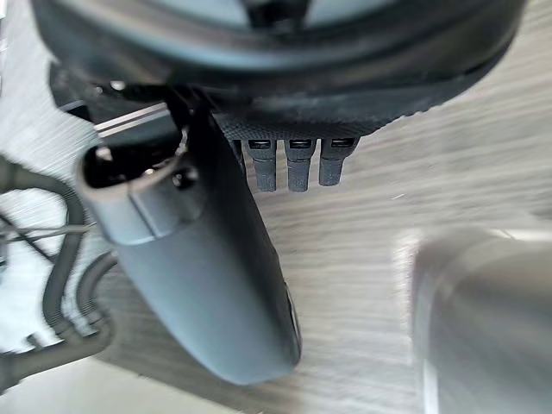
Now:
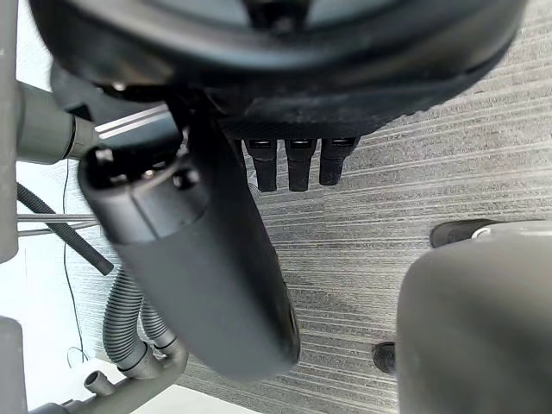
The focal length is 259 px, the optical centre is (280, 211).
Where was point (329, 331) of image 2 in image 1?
hidden
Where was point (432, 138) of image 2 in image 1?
hidden
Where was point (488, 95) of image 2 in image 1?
hidden
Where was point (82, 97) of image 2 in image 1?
on the gripper
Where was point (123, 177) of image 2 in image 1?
on the gripper
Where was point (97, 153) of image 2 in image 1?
on the gripper
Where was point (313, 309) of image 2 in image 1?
hidden
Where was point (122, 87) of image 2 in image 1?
on the gripper
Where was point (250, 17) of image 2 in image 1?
on the gripper
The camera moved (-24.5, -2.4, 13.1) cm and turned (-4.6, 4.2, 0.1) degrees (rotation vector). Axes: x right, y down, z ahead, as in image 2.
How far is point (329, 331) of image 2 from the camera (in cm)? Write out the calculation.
Match in image 1: hidden, so can't triangulate
Depth by eye ≈ 66.0 cm
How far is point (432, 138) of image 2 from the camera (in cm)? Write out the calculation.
Match in image 1: hidden, so can't triangulate
Depth by eye ≈ 52.5 cm
